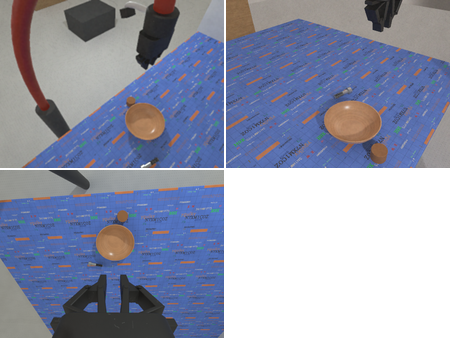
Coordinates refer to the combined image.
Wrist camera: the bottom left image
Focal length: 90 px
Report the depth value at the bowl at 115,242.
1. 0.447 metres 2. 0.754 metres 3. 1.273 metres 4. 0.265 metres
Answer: 1
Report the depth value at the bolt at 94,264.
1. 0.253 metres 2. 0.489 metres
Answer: 2
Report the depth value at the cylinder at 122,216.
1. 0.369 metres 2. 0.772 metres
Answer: 1
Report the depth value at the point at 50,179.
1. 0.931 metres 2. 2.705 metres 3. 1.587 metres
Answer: 1
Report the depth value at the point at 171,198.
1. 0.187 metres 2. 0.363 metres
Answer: 2
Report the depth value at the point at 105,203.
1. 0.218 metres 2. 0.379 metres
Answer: 2
